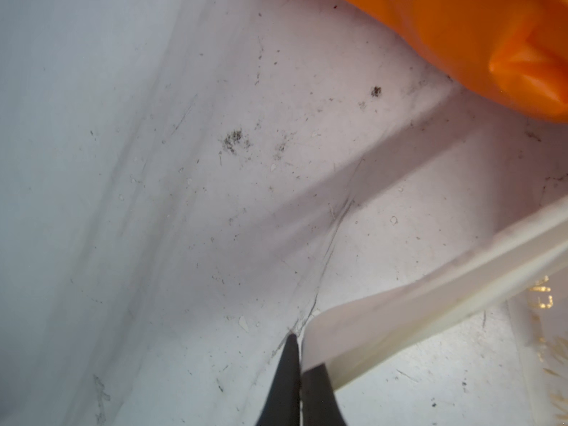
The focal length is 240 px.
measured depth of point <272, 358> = 17.3 centimetres
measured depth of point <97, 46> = 21.8 centimetres
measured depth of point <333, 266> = 15.4 centimetres
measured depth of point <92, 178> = 22.8 centimetres
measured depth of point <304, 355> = 8.1 centimetres
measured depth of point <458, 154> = 12.5 centimetres
